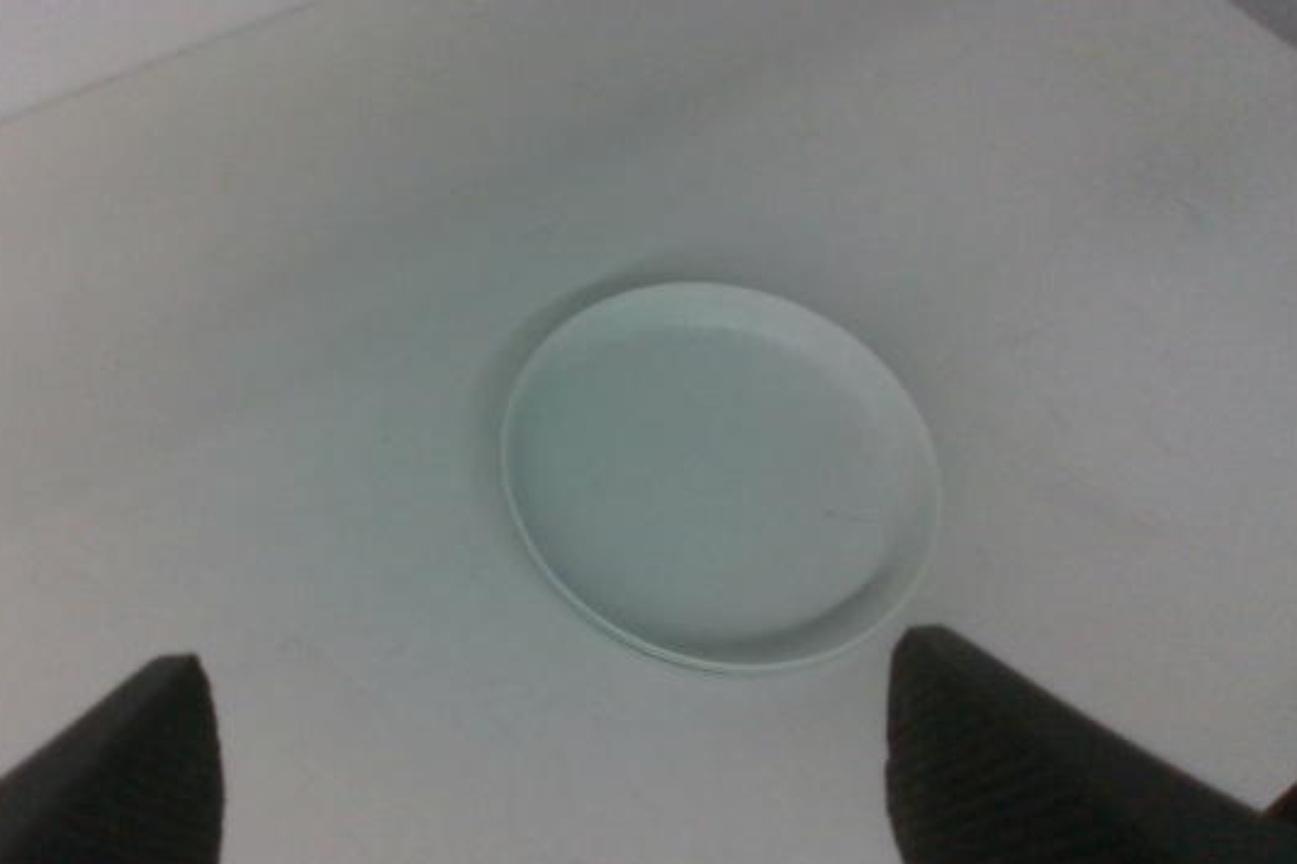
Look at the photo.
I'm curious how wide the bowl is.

0.191 meters

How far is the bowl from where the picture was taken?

That's 0.493 meters.

